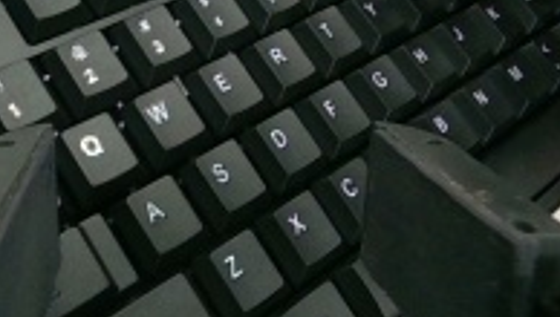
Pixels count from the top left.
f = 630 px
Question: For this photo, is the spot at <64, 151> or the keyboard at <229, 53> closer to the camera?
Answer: It's the spot at <64, 151>.

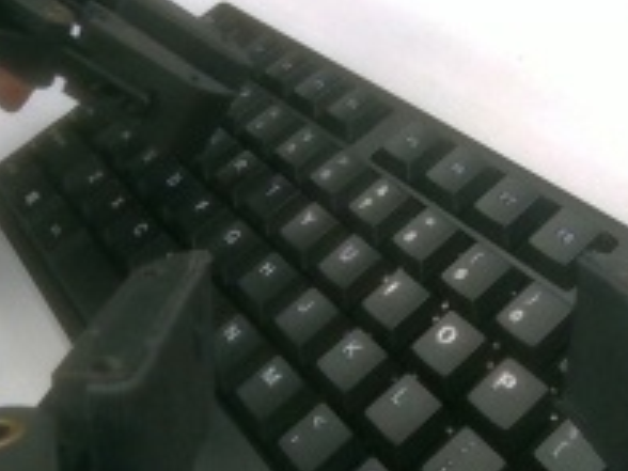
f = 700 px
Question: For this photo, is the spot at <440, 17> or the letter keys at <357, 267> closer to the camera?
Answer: It's the letter keys at <357, 267>.

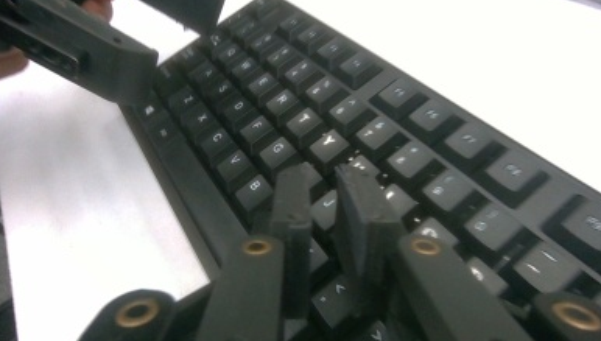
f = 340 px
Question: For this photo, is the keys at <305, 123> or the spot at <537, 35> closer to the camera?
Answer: It's the keys at <305, 123>.

